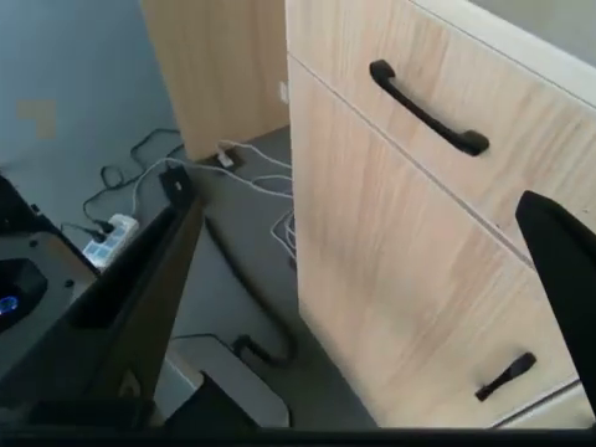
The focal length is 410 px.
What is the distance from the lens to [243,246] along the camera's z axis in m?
1.220

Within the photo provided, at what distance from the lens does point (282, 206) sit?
1.264 m

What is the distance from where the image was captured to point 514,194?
26.3cm

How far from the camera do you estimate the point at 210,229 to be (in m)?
1.273

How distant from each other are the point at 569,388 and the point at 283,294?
840mm

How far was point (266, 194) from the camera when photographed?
1.298m

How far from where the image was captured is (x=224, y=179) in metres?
1.360

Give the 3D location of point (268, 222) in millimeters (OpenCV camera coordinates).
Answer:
(-84, -1, 1243)

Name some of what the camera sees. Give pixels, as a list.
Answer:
- drawer (435,236)

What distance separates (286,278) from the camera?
114.3cm

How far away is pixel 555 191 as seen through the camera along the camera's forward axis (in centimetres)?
23.3

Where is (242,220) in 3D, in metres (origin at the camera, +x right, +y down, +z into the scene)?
(-0.166, -0.008, 1.265)
